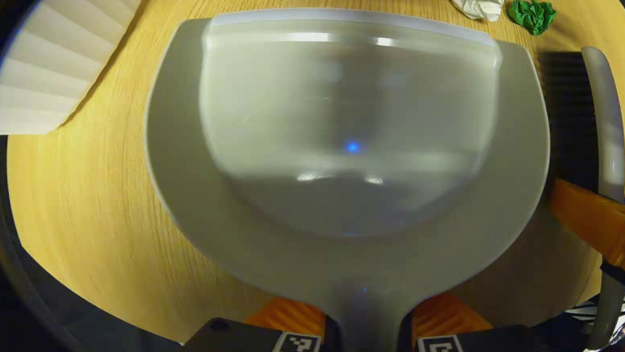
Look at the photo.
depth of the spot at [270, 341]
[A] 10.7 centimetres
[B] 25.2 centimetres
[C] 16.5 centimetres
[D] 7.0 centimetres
[D]
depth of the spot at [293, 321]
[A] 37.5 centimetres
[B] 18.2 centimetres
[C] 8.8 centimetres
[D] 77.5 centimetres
[C]
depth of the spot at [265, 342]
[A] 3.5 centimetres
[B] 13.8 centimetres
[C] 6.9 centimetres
[C]
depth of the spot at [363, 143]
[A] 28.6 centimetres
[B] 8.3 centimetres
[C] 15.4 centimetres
[C]
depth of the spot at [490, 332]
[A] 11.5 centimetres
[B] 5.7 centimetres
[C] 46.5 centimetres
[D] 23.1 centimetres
[B]
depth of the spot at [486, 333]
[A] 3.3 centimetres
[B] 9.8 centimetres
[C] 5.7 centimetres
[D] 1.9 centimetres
[C]
